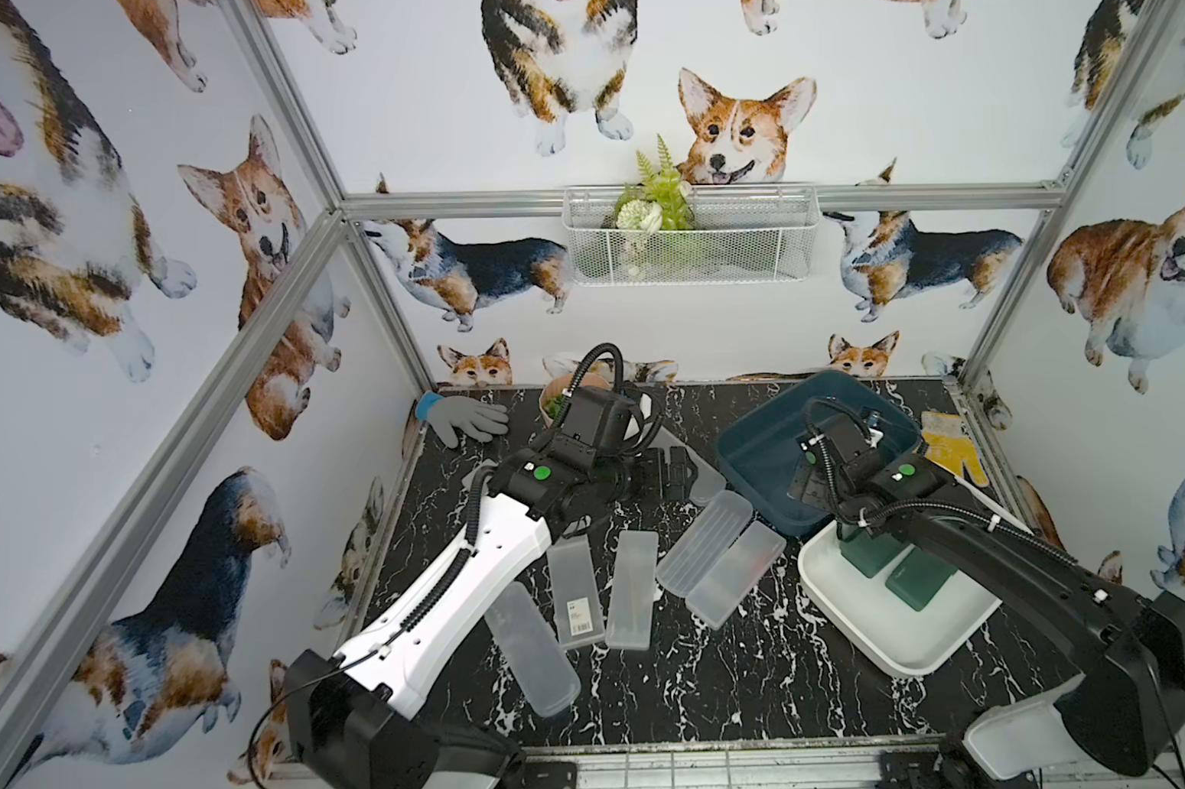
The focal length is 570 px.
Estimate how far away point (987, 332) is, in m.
1.17
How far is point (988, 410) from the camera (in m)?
1.24
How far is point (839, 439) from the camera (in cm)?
62.6
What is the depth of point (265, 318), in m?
0.75
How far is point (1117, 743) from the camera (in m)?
0.45
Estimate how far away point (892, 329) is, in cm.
117.8
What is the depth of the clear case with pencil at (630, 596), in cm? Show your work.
Actual size ≈ 17.6 cm
Edges: (626, 650), (635, 543)
Apparent size = √((635 - 626)² + (650 - 543)²) = 107 px
Depth = focal length · actual size / apparent size = 570 · 17.6 / 107 = 93.8 cm
